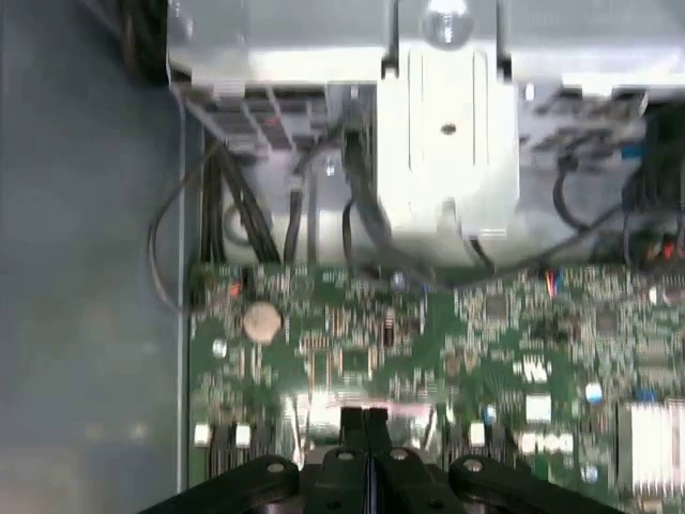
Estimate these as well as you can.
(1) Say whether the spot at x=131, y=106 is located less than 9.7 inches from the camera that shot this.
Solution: Yep
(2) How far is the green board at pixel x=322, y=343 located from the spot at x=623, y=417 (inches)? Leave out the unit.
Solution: 6.3
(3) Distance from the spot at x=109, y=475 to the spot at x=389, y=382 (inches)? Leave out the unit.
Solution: 5.2
